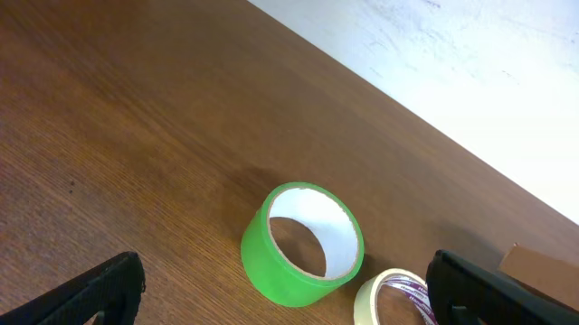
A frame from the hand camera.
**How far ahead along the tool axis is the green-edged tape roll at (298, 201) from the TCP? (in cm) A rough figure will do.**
Approximately 15 cm.

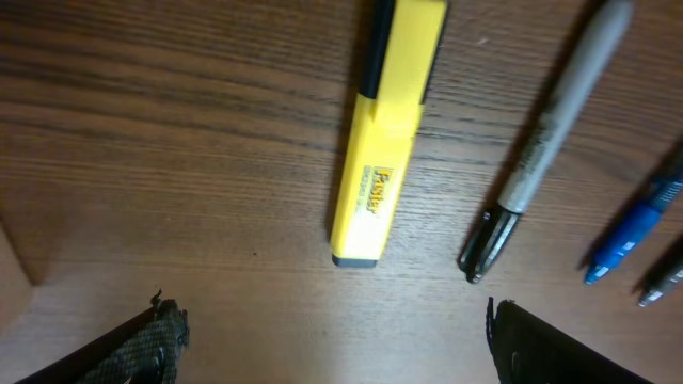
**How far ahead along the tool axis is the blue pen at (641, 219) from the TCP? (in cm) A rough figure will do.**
Approximately 8 cm.

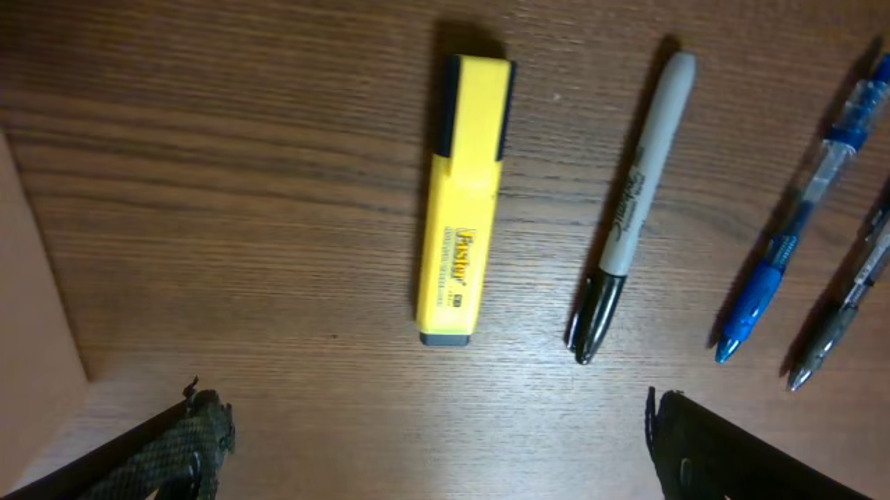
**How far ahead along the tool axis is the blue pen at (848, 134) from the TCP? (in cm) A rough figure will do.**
Approximately 11 cm.

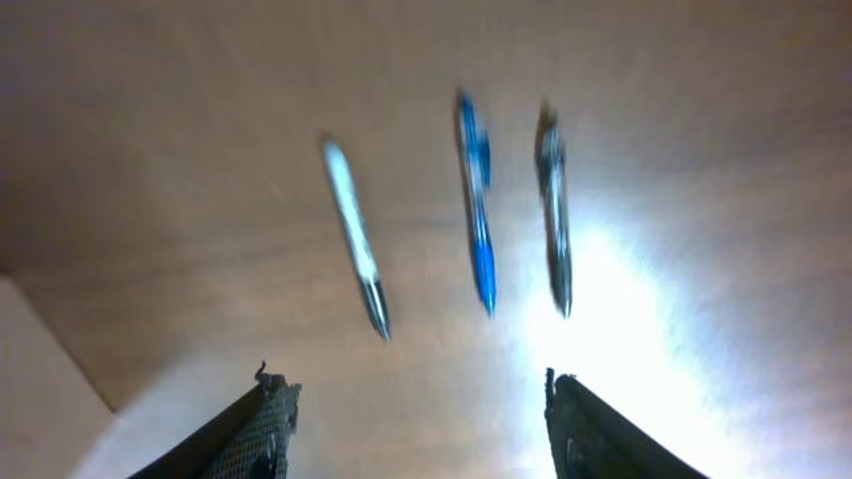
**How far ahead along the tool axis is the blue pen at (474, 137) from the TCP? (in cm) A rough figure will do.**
Approximately 19 cm.

